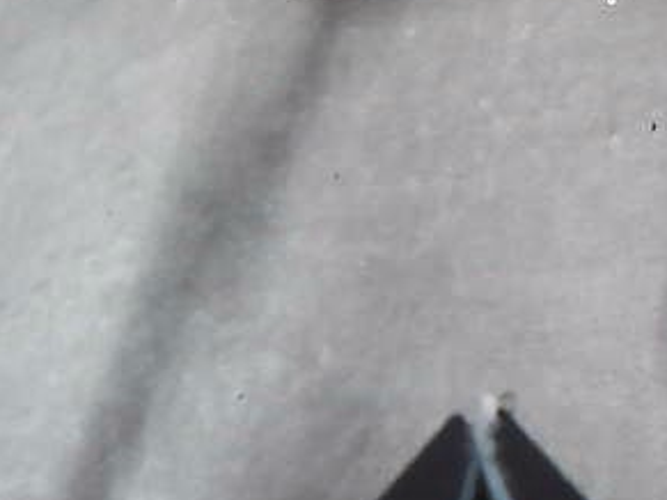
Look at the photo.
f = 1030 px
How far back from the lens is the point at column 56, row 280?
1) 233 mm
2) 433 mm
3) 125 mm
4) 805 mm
4) 805 mm
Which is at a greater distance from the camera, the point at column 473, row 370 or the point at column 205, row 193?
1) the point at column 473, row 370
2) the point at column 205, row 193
2) the point at column 205, row 193
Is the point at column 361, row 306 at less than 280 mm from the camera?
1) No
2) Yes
1) No
